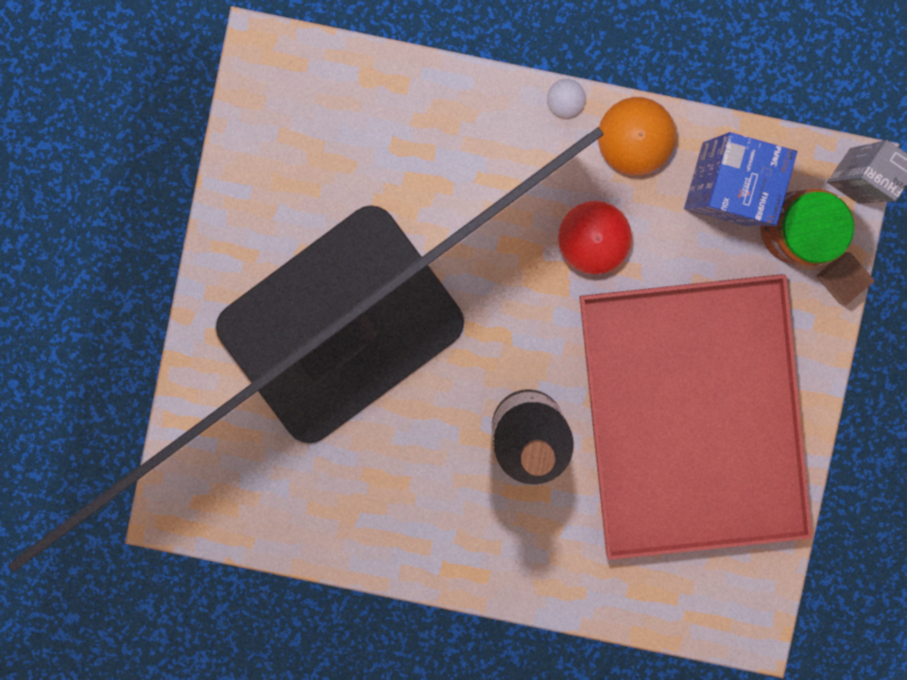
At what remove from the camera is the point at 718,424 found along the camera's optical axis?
2.04m

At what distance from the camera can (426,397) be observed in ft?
6.72

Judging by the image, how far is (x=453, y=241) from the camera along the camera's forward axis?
1583 millimetres

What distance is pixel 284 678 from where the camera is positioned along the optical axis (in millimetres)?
2930

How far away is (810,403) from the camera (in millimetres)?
2046

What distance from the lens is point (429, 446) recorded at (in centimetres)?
205.2

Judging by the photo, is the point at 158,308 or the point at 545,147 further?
the point at 158,308

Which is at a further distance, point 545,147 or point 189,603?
point 189,603

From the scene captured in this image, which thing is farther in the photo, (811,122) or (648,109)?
(811,122)

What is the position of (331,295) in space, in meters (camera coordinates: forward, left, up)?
(2.034, 0.126, 0.046)

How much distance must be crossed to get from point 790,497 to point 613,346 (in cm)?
24.3

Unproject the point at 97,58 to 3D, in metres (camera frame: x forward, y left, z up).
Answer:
(2.881, 0.521, 0.413)

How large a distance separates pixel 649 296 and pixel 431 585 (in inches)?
14.89

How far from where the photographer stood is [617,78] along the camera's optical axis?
2.88 metres

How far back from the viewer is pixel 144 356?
2.90m

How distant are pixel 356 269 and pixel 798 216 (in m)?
0.46

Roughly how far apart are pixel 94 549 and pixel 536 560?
106.7 cm

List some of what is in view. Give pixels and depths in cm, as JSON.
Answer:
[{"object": "tray", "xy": [695, 416], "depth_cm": 204.5}, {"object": "ball", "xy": [566, 98], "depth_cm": 199.1}]
